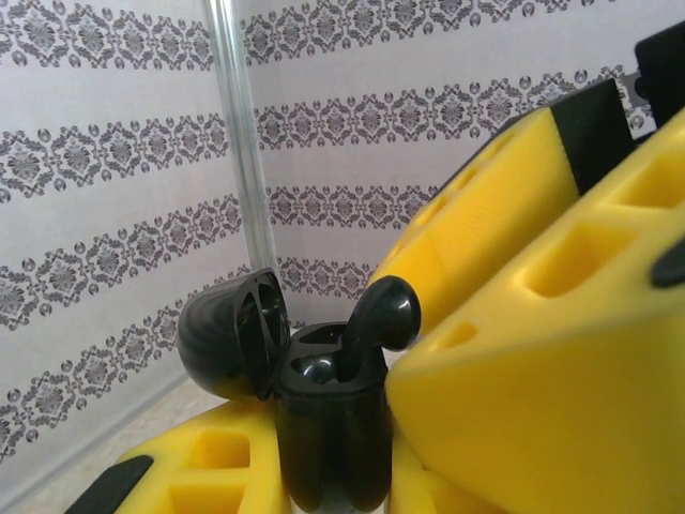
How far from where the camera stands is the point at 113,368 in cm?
56.7

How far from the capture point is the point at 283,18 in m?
0.629

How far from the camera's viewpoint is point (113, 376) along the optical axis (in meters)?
0.568

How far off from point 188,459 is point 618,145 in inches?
4.23

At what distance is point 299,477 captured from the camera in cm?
6.7

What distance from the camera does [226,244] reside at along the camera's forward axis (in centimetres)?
73.8

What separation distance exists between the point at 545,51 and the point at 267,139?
0.432 meters

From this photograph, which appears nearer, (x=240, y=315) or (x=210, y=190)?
(x=240, y=315)

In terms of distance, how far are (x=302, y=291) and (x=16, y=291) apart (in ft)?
1.475

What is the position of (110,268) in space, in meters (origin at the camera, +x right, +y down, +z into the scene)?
(-0.297, 0.010, 0.553)

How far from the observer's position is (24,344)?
0.468 metres

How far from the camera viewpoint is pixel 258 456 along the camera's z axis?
62mm

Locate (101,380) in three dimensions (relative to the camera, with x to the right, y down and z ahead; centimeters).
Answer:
(-30.9, 15.8, 55.1)

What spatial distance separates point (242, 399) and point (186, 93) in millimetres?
664

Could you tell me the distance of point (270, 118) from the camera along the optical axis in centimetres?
70.1

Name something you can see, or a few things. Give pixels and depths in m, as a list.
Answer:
- black charging case (326, 429): 0.064 m
- black earbud (379, 316): 0.080 m

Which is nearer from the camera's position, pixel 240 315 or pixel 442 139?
pixel 240 315

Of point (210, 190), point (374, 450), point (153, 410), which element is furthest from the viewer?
point (210, 190)
